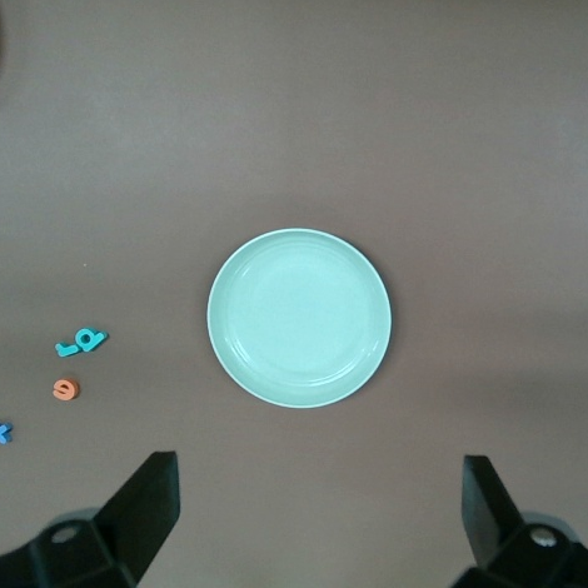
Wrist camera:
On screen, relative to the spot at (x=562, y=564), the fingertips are higher.
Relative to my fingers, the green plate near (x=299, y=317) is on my left.
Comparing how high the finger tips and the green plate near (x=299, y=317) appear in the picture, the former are lower.
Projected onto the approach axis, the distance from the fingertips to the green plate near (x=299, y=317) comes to 37.6 cm.
